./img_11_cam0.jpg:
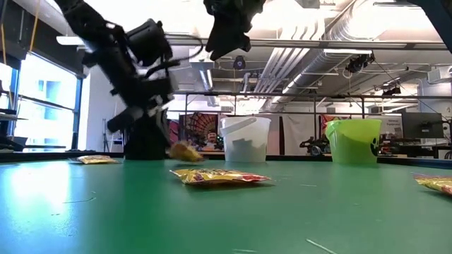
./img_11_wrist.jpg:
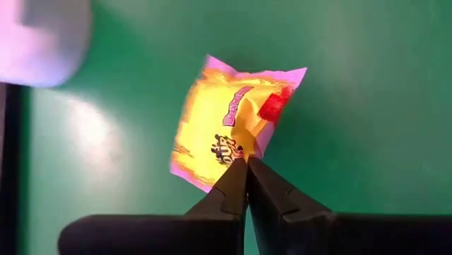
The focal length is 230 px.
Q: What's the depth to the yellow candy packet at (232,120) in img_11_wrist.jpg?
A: 11.0 cm.
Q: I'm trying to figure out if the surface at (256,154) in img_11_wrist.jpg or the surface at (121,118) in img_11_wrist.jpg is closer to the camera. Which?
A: It's the surface at (256,154) in img_11_wrist.jpg.
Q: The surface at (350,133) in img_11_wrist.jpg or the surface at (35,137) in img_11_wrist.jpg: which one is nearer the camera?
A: Pretty sure it's the surface at (350,133) in img_11_wrist.jpg.
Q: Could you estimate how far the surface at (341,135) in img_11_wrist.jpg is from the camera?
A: 12.1 cm or so.
